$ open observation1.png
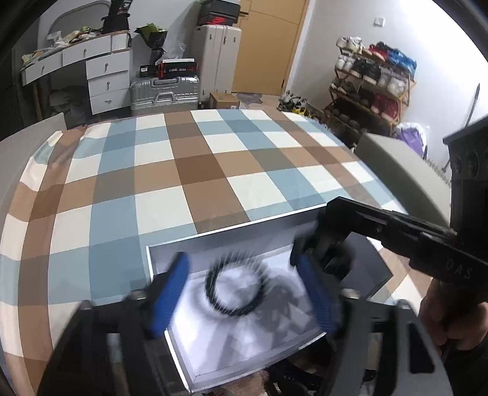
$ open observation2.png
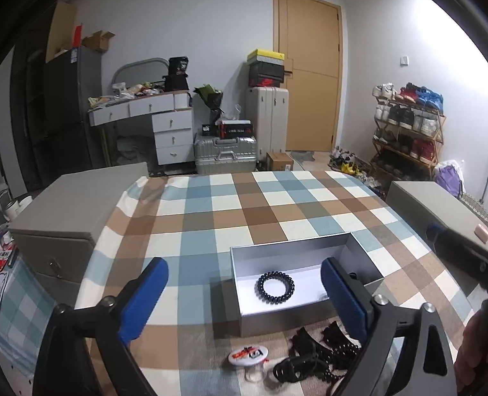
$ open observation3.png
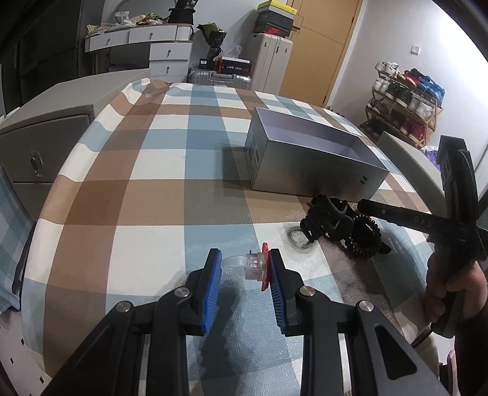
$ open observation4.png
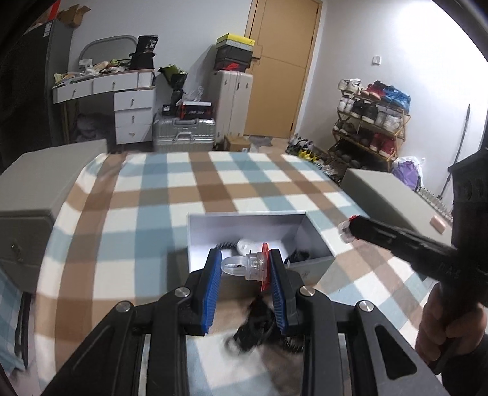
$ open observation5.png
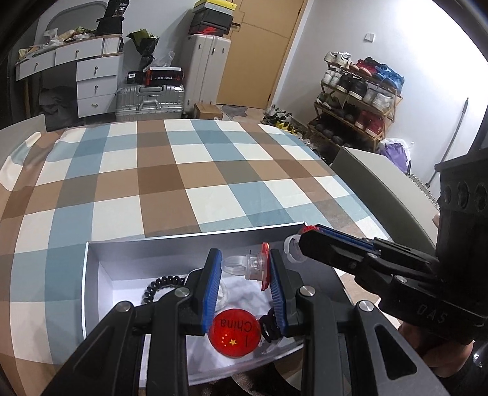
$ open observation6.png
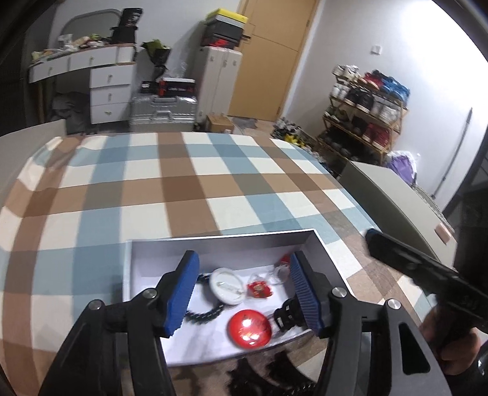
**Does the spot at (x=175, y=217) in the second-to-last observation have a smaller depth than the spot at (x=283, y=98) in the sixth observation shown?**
Yes

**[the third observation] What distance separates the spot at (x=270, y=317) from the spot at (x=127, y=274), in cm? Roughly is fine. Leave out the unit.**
11

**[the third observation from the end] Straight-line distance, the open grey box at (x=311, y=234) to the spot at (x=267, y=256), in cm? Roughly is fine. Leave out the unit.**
19

